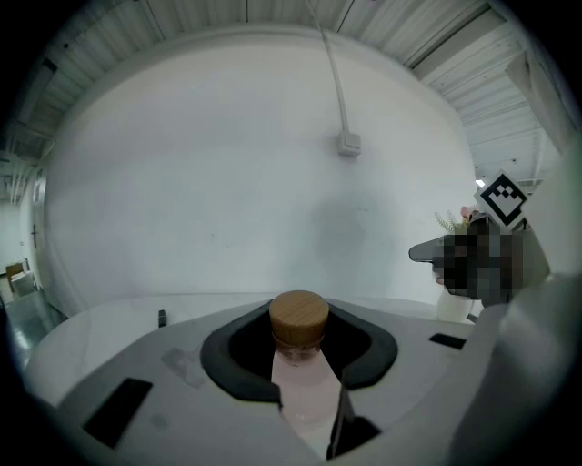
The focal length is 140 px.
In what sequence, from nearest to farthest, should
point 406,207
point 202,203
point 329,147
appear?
point 202,203
point 329,147
point 406,207

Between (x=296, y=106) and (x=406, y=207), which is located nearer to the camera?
(x=296, y=106)

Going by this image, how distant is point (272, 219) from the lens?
46.7cm

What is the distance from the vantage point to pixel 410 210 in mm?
559

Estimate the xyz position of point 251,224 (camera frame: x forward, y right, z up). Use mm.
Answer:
(457, -142, 29)

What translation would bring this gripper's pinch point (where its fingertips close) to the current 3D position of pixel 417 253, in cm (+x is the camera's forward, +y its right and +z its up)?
(4.7, 17.3, 2.3)

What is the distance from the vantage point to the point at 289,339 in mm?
70

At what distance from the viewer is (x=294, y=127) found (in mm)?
450

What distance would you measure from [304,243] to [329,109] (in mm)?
582

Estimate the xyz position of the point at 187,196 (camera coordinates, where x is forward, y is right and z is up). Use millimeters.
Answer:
(412, -375, 131)

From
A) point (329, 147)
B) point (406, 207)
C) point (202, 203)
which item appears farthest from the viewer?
point (406, 207)

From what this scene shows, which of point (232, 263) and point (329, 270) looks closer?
point (232, 263)

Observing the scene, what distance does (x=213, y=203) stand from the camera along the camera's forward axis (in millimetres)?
431

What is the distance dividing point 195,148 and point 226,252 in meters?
0.405

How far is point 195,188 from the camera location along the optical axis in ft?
1.360

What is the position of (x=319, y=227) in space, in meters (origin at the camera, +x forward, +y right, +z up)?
(0.494, 0.098, 0.017)

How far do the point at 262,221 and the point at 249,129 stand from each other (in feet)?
1.148

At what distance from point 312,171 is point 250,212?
0.876 feet

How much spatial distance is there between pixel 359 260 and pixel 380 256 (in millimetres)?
115

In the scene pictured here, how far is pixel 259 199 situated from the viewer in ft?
1.494

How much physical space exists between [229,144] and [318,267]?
561mm

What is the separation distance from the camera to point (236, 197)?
0.442 metres

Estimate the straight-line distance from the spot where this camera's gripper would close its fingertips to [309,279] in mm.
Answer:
413

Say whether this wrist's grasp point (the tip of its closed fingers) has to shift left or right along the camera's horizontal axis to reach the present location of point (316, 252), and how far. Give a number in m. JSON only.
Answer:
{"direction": "right", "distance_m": 0.077}

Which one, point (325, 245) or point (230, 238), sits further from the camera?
point (325, 245)

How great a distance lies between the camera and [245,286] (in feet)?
1.529

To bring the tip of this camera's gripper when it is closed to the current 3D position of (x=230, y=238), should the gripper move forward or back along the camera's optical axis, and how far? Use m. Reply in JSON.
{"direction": "forward", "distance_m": 0.339}
